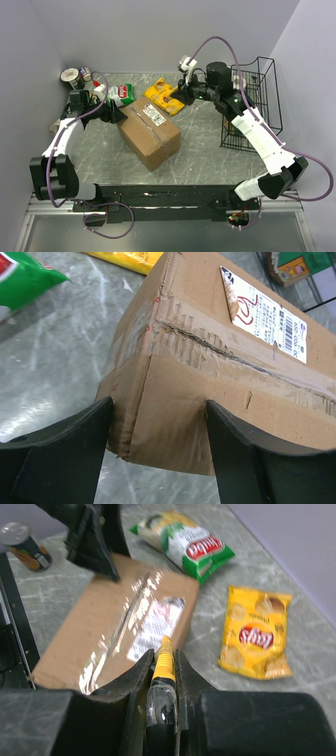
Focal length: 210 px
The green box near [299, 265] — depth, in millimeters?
about 460 millimetres

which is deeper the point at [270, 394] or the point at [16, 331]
the point at [16, 331]

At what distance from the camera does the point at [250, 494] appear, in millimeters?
about 70 millimetres

